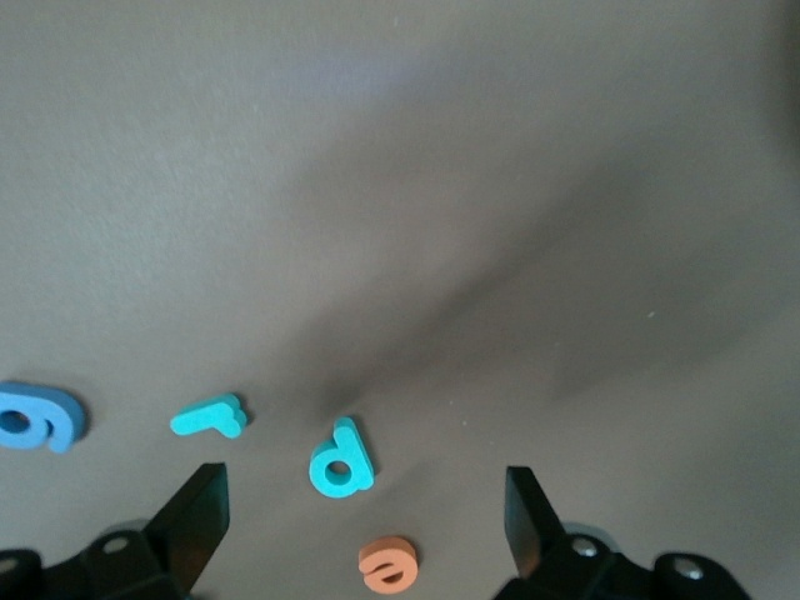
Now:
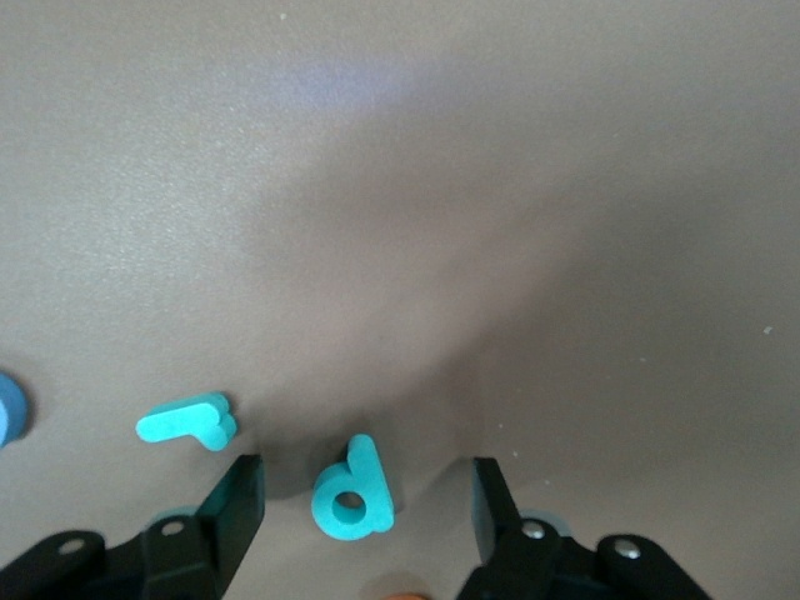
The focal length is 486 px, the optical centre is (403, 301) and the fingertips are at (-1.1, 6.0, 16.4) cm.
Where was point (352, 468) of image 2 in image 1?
[338, 443]
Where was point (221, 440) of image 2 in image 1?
[236, 429]
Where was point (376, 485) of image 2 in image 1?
[358, 455]
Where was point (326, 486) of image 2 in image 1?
[319, 458]
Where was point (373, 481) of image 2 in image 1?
[355, 452]
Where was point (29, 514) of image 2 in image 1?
[93, 497]
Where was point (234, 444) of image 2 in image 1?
[246, 431]
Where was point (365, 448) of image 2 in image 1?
[347, 427]
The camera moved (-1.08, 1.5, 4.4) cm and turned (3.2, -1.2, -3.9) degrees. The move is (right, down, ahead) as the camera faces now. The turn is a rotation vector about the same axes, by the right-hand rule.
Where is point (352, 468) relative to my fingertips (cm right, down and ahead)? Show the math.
In image 1: (338, 443)
Lens distortion: small
With the camera's turn undone = (338, 443) rotated by (-3.2, 1.2, 3.9) degrees = (337, 468)
Disparity in x = 337 - 352 = -15 px
Pixels from centre = 337 - 403 = -66 px
Depth = (focal length * move right - pixels from centre * move ahead) / disparity = (486 * (-1.08) - (-66) * 4.4) / (-15) = (-524.88 - (-290.4)) / (-15) = -234.48 / (-15) = 15.6 cm
Right of the camera = (x - centre x) * depth / focal length = (352 - 403) * 15.6 / 486 = -1.6 cm
Down from the camera = (y - centre y) * depth / focal length = (468 - 301) * 15.6 / 486 = 5.4 cm
Offset = (right, down, depth) - fingertips = (-1.6, 5.4, 15.6) - (-1.1, 6.0, 16.4) = (-0.5, -0.6, -0.8) cm
Between the fingers? yes
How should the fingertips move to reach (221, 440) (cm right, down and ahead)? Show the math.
In image 1: (236, 429)
Lens distortion: small
With the camera's turn undone = (236, 429) rotated by (-3.2, 1.2, 3.9) degrees = (235, 446)
Disparity in x = 235 - 221 = 14 px
Pixels from centre = 235 - 403 = -168 px
Depth = (focal length * move right - pixels from centre * move ahead) / disparity = (486 * (-1.08) - (-168) * 4.4) / 14 = (-524.88 - (-739.2)) / 14 = 214.32 / 14 = 15.3 cm
Right of the camera = (x - centre x) * depth / focal length = (221 - 403) * 15.3 / 486 = -5.7 cm
Down from the camera = (y - centre y) * depth / focal length = (440 - 301) * 15.3 / 486 = 4.4 cm
Offset = (right, down, depth) - fingertips = (-5.7, 4.4, 15.3) - (-1.1, 6.0, 16.4) = (-4.6, -1.6, -1.1) cm
Between the fingers? maybe
